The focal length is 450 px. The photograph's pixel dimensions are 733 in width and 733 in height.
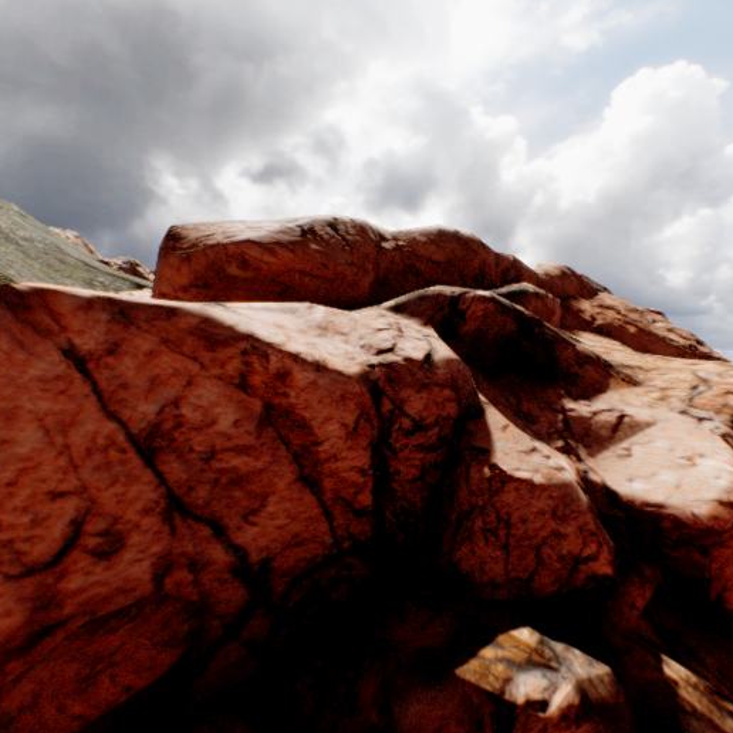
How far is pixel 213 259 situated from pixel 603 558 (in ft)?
68.7

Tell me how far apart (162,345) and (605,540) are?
14.5 m

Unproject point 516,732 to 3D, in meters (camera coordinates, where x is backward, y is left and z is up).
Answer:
(-9.78, -3.36, -8.14)

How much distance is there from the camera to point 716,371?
861 inches

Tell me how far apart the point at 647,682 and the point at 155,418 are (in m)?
14.7

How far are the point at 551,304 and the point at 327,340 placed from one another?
16164 mm

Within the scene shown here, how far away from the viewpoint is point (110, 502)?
1166cm

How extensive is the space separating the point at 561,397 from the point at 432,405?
690 cm

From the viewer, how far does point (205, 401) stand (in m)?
13.4

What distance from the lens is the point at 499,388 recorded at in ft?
63.1

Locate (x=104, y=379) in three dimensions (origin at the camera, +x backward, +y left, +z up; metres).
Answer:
(-12.06, 6.61, -0.34)

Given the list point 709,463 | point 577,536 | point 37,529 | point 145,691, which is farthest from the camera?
point 709,463

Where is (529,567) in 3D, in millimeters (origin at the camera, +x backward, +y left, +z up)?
(-13359, -4959, -6085)

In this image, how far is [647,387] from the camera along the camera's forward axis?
69.7 feet

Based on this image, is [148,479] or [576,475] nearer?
[148,479]

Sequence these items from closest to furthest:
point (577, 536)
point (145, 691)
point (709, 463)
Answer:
1. point (145, 691)
2. point (577, 536)
3. point (709, 463)

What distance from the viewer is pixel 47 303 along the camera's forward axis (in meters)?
11.8

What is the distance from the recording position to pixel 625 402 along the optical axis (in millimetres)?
19489

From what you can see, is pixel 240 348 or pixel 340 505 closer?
pixel 240 348

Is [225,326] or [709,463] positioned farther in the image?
[709,463]

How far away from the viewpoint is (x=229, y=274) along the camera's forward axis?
923 inches

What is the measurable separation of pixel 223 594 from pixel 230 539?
157 cm

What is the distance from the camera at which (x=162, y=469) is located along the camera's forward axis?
1252cm
